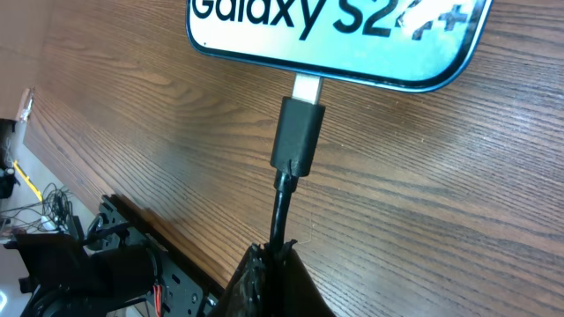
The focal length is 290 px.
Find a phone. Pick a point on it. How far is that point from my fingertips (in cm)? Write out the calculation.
Where the fingertips would meet: pixel (278, 262), depth ≈ 9.5 cm
Phone: pixel (394, 44), depth ≈ 5.8 cm
Ahead = object depth − fingertip depth = 5.8 − 9.5 = -3.7 cm
Right of the fingertips ≈ 2.4 cm
Down from the fingertips ≈ -5.8 cm
Straight-line distance = √(ahead² + right² + down²) = √((-3.7)² + 2.4² + (-5.8)²) = 7.3 cm
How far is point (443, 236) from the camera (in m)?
0.224
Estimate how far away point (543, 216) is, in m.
0.195
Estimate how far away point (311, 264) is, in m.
0.280
